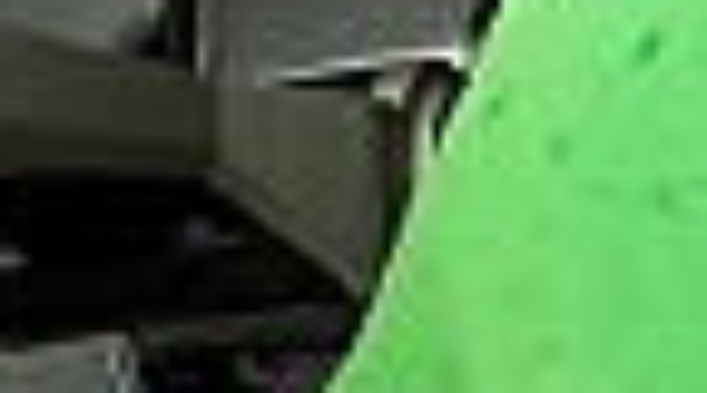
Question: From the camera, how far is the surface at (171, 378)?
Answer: It's roughly 46.7 cm from the lens.

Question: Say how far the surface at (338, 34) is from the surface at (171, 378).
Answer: It comes to 20.1 cm.

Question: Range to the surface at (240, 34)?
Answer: I'd say 50.7 cm.

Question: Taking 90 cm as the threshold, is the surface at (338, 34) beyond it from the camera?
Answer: nope

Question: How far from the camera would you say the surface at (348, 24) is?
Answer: It's 47.3 cm away.

